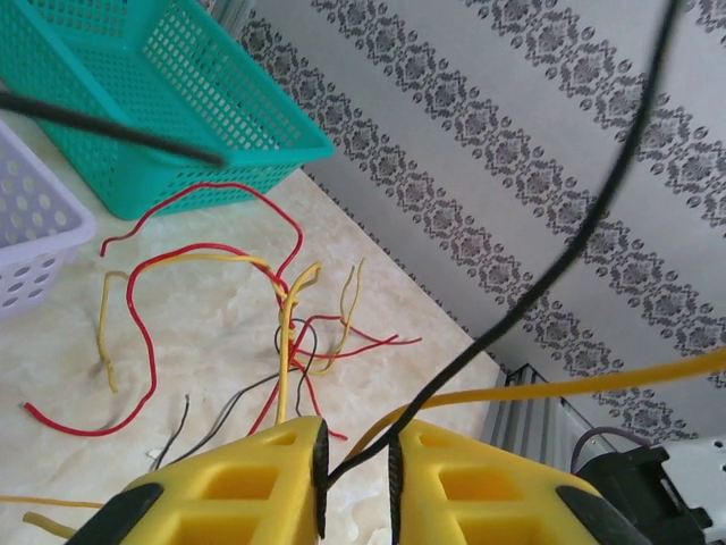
**Question:** How far is the lilac basket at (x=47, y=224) from the end of the gripper fingers?
**Answer:** 265 millimetres

